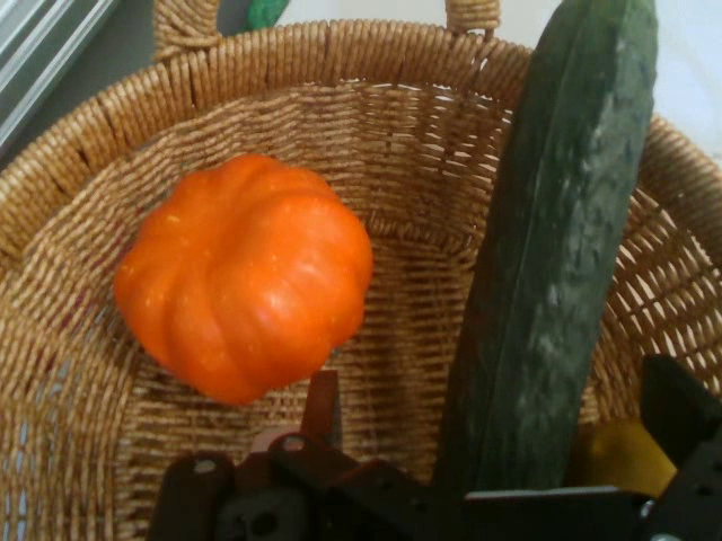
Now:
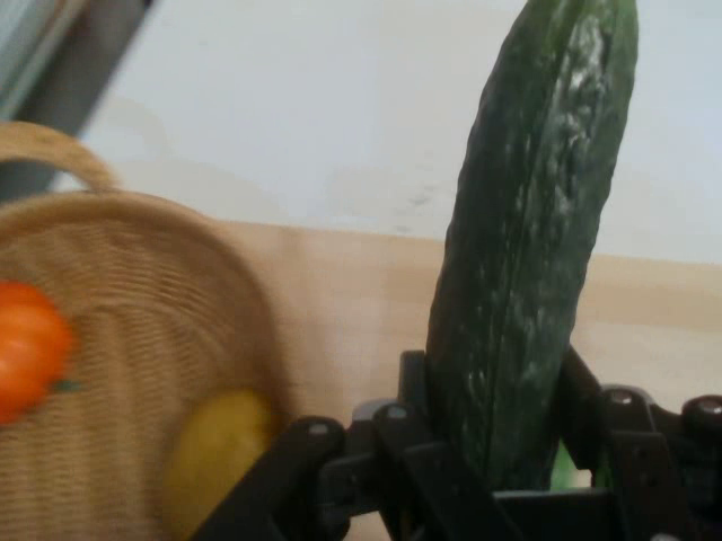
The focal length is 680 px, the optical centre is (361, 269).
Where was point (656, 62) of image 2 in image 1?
out of view
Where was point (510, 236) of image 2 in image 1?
moved
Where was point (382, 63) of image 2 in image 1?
out of view
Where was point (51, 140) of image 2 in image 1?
out of view
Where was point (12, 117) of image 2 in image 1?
out of view
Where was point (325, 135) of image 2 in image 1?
[693, 30]
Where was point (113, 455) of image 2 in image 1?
hidden
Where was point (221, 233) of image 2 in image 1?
[672, 131]
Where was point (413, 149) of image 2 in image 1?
out of view
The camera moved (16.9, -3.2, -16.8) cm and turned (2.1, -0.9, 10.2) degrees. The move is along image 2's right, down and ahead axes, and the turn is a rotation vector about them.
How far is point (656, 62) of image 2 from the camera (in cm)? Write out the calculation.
Same point in image 1: out of view, so can't triangulate
Depth ≈ 50.7 cm
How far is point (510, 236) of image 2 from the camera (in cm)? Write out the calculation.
Same point in image 1: it moved, so can't triangulate
Depth ≈ 14.3 cm
